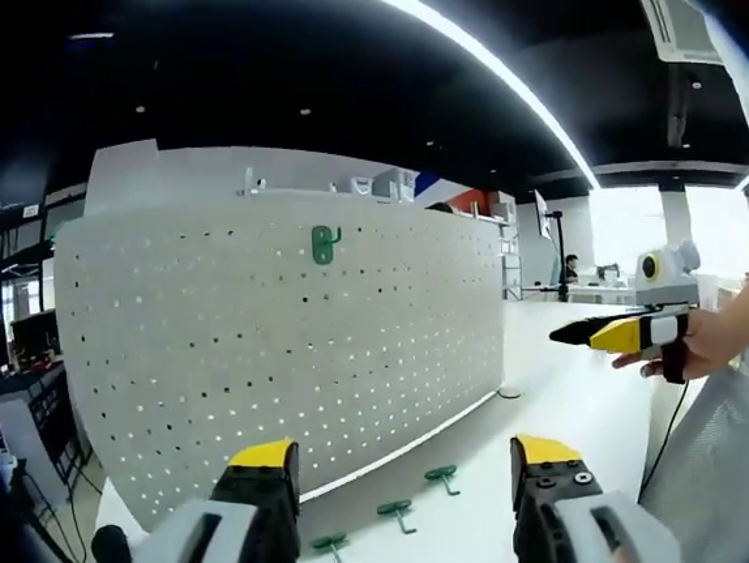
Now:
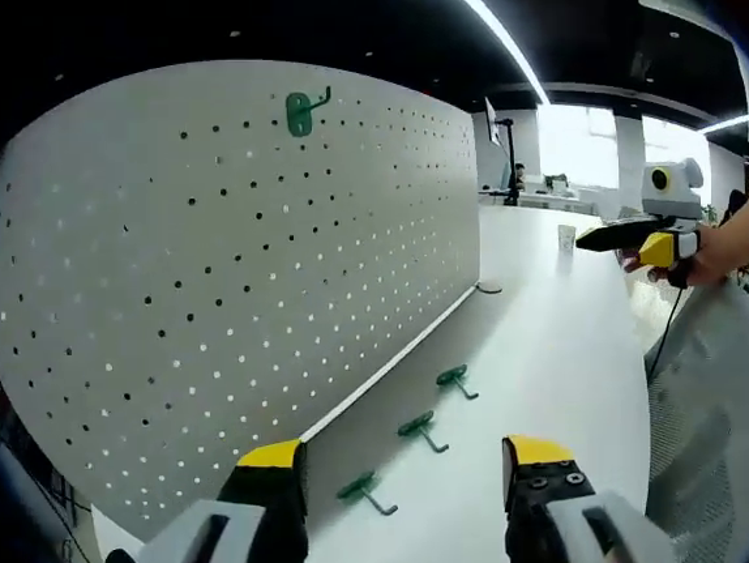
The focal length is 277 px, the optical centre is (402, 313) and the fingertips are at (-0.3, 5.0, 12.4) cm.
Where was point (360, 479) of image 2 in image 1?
[333, 537]
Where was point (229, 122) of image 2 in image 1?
[263, 247]
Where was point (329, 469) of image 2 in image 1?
[312, 526]
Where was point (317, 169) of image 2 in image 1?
[337, 291]
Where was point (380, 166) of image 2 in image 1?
[396, 286]
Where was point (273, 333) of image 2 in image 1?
[289, 414]
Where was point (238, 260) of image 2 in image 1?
[266, 355]
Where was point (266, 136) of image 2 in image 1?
[294, 262]
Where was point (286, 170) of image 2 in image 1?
[310, 292]
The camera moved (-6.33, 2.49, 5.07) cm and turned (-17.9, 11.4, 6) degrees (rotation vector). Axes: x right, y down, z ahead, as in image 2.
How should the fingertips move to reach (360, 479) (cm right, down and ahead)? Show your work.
Match in image 1: (333, 537)
Lens distortion: too large to triangulate
Depth ≈ 21.2 cm
Right of the camera ≈ -3.7 cm
Down from the camera ≈ 14.7 cm
From the fingertips = (right, down, depth) − fingertips = (-3.7, 14.7, 21.2) − (-0.3, 5.0, 12.4) = (-3.4, 9.7, 8.8) cm
Would the fingertips close on that exact spot? no
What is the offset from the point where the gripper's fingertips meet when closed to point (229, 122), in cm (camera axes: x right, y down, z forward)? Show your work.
Match in image 1: (263, 247)
Lens distortion: too large to triangulate
Depth ≈ 13.6 cm
Right of the camera ≈ -12.8 cm
Down from the camera ≈ -14.1 cm
From the fingertips = (right, down, depth) − fingertips = (-12.8, -14.1, 13.6) − (-0.3, 5.0, 12.4) = (-12.5, -19.1, 1.2) cm
Would the fingertips close on that exact spot? no
